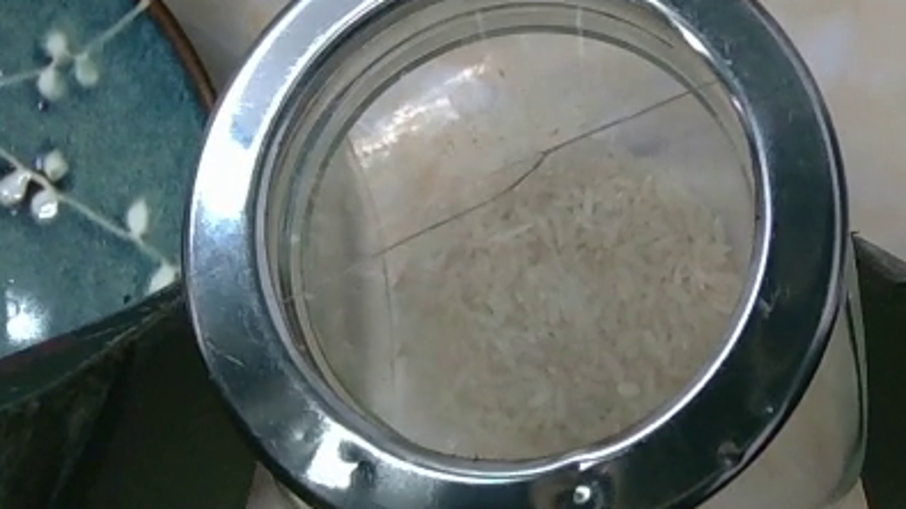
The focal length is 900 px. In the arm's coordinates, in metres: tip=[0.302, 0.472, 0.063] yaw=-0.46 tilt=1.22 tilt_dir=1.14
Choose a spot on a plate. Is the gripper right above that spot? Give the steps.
Plate: pixel (28, 95)
Where the gripper would land: (574, 299)
Error right in the picture ≈ -0.125 m
Error up in the picture ≈ 0.046 m
Picture right, in the arm's axes = (cos(yaw), sin(yaw)) = (cos(-0.46), sin(-0.46)) = (0.896, -0.444)
Picture up, in the arm's axes = (-sin(yaw), cos(yaw)) = (0.444, 0.896)
Move = error right · picture right + error up · picture up = -0.125 · (0.896, -0.444) + 0.046 · (0.444, 0.896) = (-0.092, 0.097) m
New position = tip + move = (0.302, 0.472) + (-0.092, 0.097) = (0.210, 0.569) m
Distance to move = √((-0.092)² + 0.097²) = 0.134 m
Lined up (within 0.02 m)? 0.134 ≥ 0.02, so no
